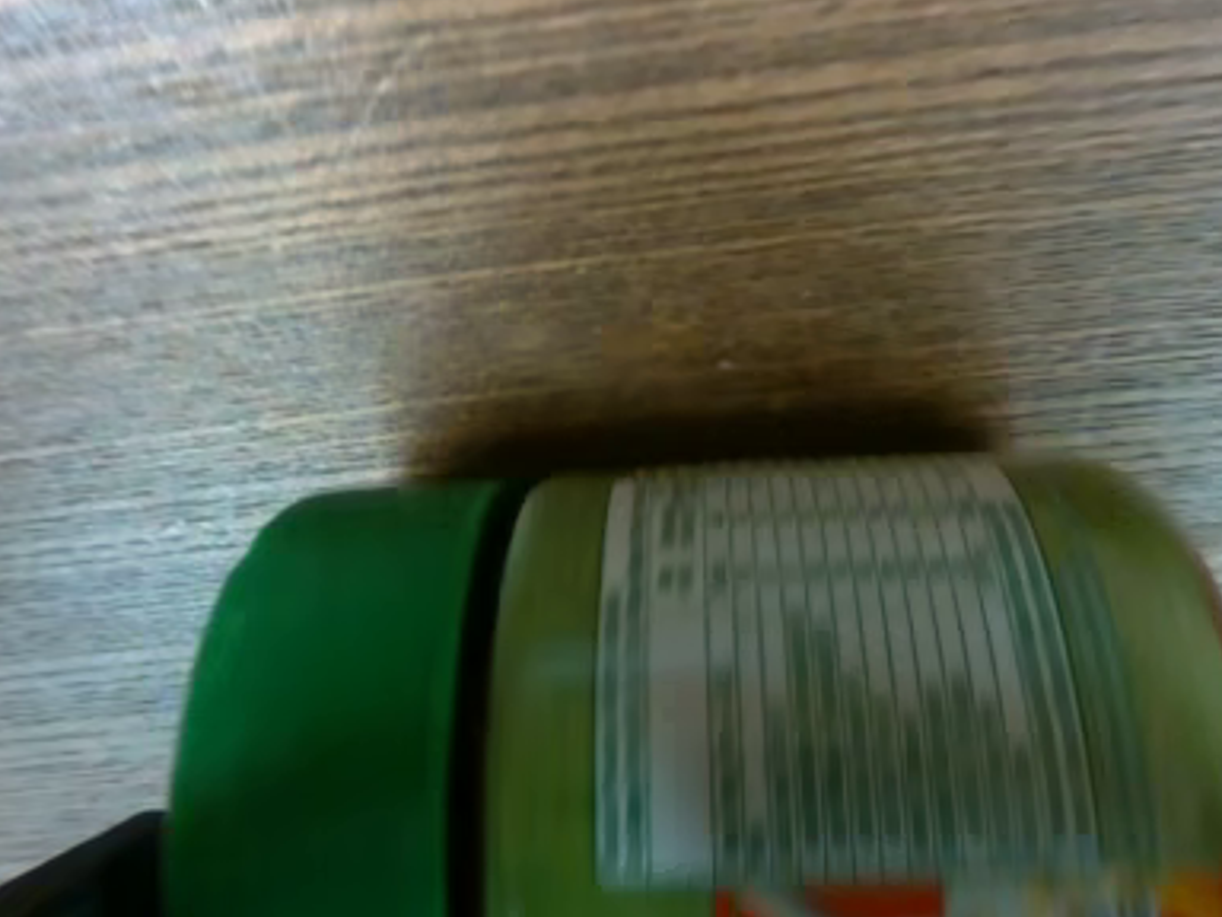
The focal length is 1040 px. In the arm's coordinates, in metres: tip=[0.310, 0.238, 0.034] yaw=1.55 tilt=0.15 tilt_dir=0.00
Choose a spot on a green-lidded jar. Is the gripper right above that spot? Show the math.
Green-lidded jar: pixel (714, 762)
Going straight down, the gripper lands at: (693, 560)
Error right in the image ≈ 0.002 m
Error up in the image ≈ 0.023 m (measured parallel to the ground, though from here the point appears below the landing spot)
Image right, in the arm's axes = (cos(yaw), sin(yaw)) = (cos(1.55), sin(1.55)) = (0.021, 1.000)
Image up, in the arm's axes = (-sin(yaw), cos(yaw)) = (-1.000, 0.021)
Move = error right × image right + error up × image up = 0.002 × (0.021, 1.000) + 0.023 × (-1.000, 0.021) = (-0.023, 0.002) m
Target = tip + move = (0.310, 0.238) + (-0.023, 0.002) = (0.287, 0.240) m
Length of the move = √((-0.023)² + 0.002²) = 0.023 m
Lined up (within 0.02 m)? 0.023 ≥ 0.02, so no
